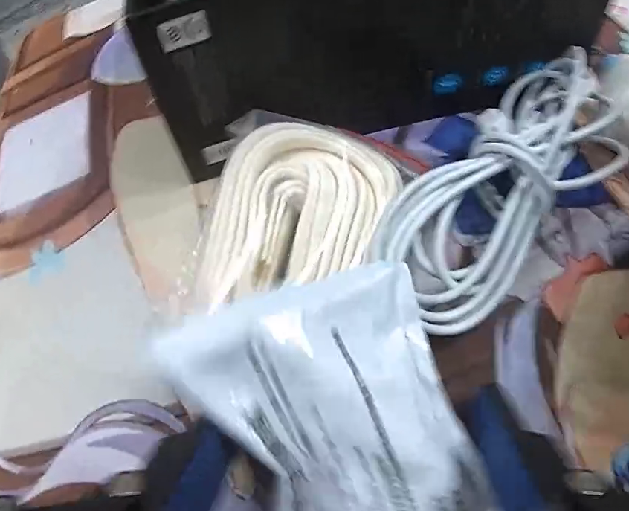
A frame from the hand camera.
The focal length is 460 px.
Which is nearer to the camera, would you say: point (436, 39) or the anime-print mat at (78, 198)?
Point (436, 39).
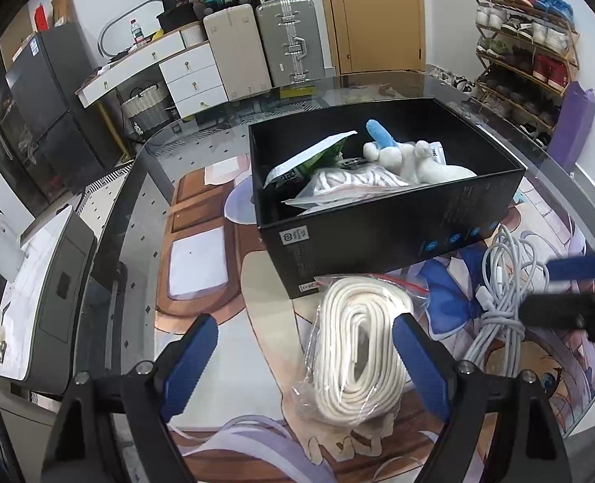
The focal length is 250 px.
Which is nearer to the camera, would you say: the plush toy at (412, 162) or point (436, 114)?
The plush toy at (412, 162).
